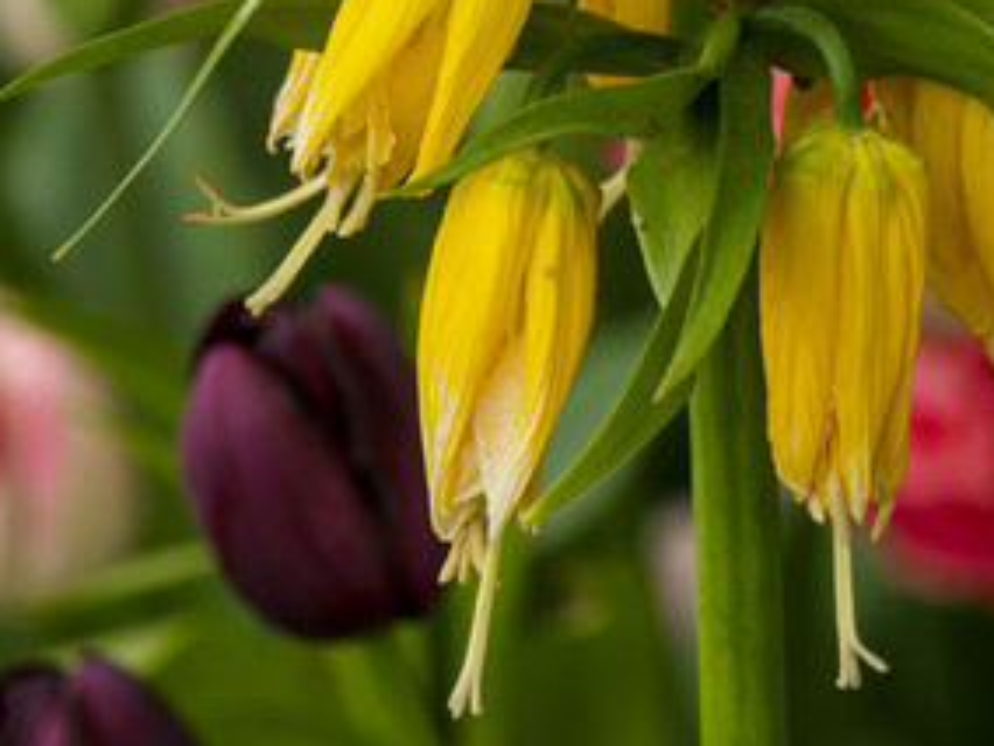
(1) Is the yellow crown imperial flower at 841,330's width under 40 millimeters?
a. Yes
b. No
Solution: a
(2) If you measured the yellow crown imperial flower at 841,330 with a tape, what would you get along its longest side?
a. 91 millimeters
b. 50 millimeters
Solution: a
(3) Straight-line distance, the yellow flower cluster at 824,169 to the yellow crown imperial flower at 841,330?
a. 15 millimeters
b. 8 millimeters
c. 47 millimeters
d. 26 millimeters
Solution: d
